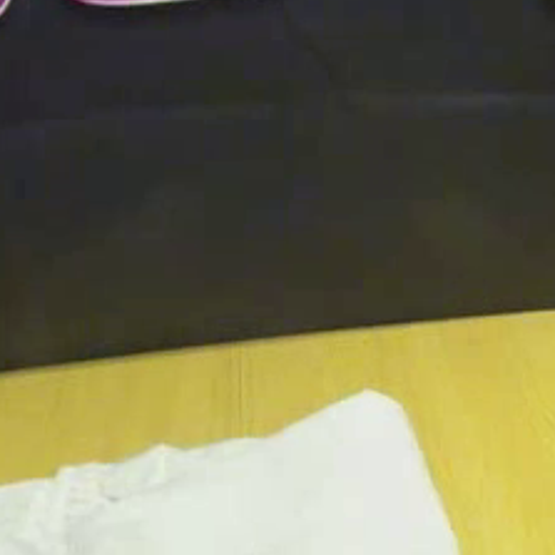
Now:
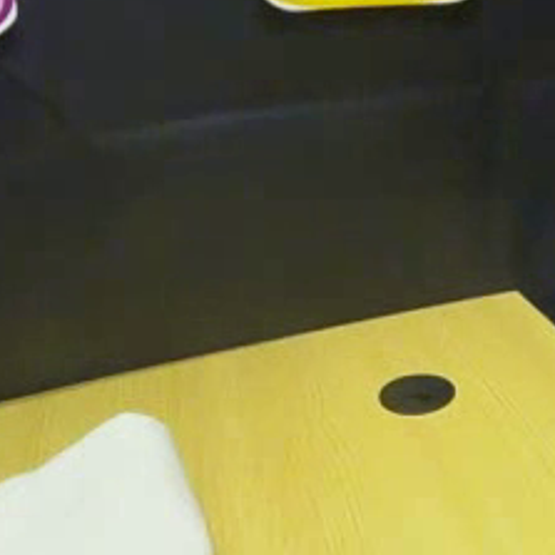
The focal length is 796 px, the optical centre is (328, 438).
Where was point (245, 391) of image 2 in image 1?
[454, 369]
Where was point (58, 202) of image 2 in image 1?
[308, 158]
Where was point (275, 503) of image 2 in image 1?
[504, 490]
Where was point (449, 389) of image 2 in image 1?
out of view
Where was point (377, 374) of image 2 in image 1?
out of view
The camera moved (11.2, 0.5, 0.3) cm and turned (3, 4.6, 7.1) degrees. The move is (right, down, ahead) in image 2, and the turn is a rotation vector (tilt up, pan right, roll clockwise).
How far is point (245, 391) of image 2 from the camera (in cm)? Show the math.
In image 1: (454, 369)
Lens distortion: too large to triangulate
Depth ≈ 62.7 cm
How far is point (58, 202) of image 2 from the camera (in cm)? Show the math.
In image 1: (308, 158)
Lens distortion: too large to triangulate
Depth ≈ 52.3 cm
